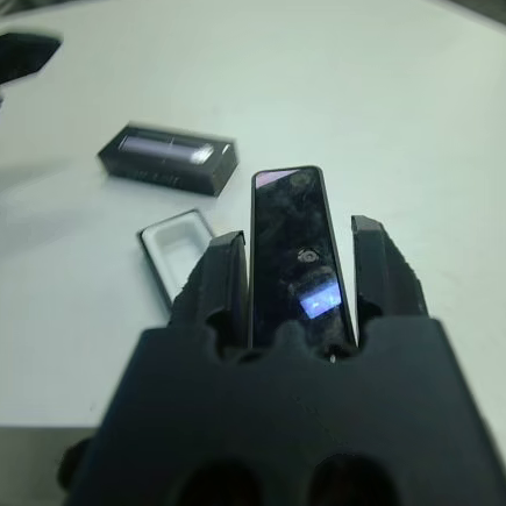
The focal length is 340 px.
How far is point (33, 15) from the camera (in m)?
0.577
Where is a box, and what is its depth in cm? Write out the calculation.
Pixel: (166, 157)
Endpoints: (106, 146), (233, 170)
Apparent size = sqrt((233 - 106)**2 + (170 - 146)**2) = 129 px
Physical size ~ 11.3 cm
Distance = focal length * physical size / apparent size = 340 * 11.3 / 129 = 29.8 cm
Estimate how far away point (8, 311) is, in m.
0.237
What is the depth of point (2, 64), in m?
0.241
